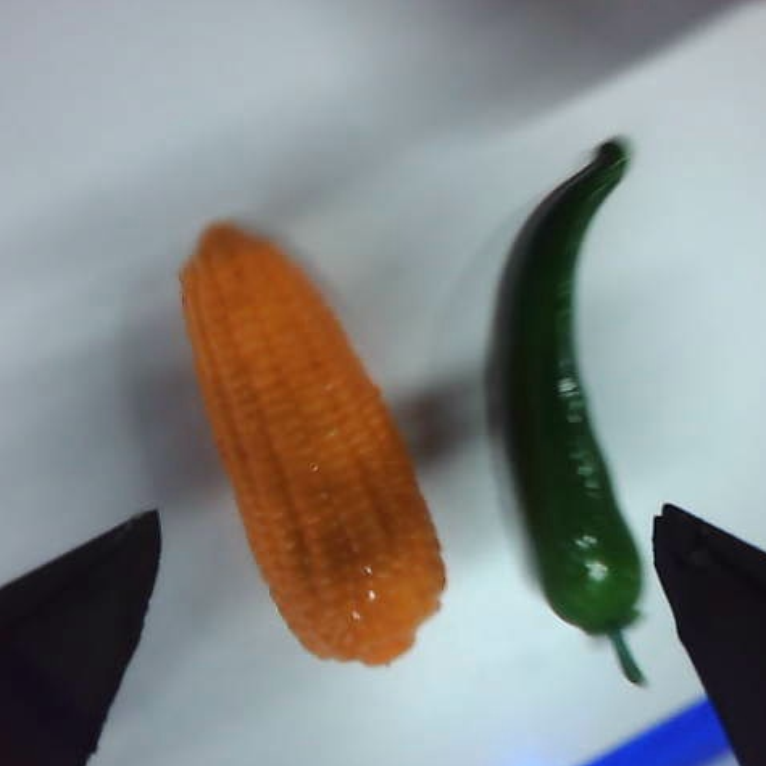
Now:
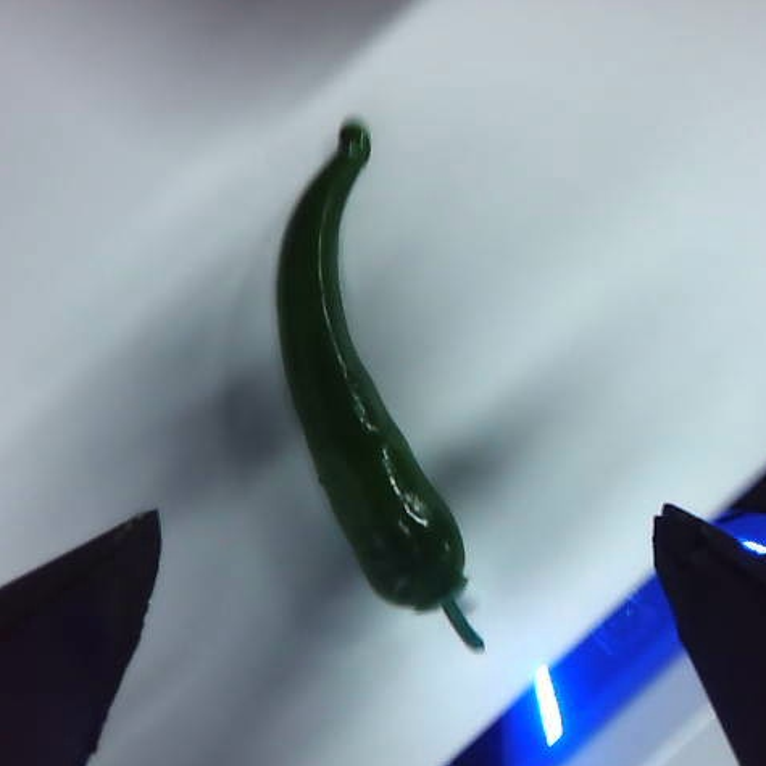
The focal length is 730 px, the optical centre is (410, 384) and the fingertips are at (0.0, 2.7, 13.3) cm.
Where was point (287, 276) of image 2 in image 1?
[529, 274]
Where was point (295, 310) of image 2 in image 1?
[534, 312]
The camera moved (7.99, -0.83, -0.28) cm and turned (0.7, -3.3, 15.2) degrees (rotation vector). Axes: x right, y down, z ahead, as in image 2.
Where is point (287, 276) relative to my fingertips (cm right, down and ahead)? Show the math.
Match in image 1: (529, 274)
Lens distortion: small
Without the rotation = (529, 274) rotated by (-0.7, 3.3, -15.2) degrees = (540, 249)
Shift in x = 540 - 287 = 253 px
Pixels from centre = 540 - 410 = 130 px
Depth = (focal length × move right - pixels from centre × move ahead) / shift = (730 × 7.99 - 130 × (-0.28)) / 253 = (5832.7 - (-36.4)) / 253 = 5869.1 / 253 = 23.2 cm
Right of the camera = (x - centre x) × depth / focal length = (287 - 410) × 23.2 / 730 = -3.9 cm
Down from the camera = (y - centre y) × depth / focal length = (276 - 384) × 23.2 / 730 = -3.4 cm
Offset = (right, down, depth) - fingertips = (-3.9, -3.4, 23.2) - (0.0, 2.7, 13.3) = (-3.9, -6.1, 9.9) cm
Between the fingers? no
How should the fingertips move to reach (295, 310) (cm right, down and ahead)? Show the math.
Match in image 1: (534, 312)
Lens distortion: small
Without the rotation = (534, 312) rotated by (-0.7, 3.3, -15.2) degrees = (555, 284)
Shift in x = 555 - 295 = 260 px
Pixels from centre = 555 - 410 = 145 px
Depth = (focal length × move right - pixels from centre × move ahead) / shift = (730 × 7.99 - 145 × (-0.28)) / 260 = (5832.7 - (-40.6)) / 260 = 5873.3 / 260 = 22.6 cm
Right of the camera = (x - centre x) × depth / focal length = (295 - 410) × 22.6 / 730 = -3.6 cm
Down from the camera = (y - centre y) × depth / focal length = (310 - 384) × 22.6 / 730 = -2.3 cm
Offset = (right, down, depth) - fingertips = (-3.6, -2.3, 22.6) - (0.0, 2.7, 13.3) = (-3.6, -5.0, 9.3) cm
Between the fingers? no
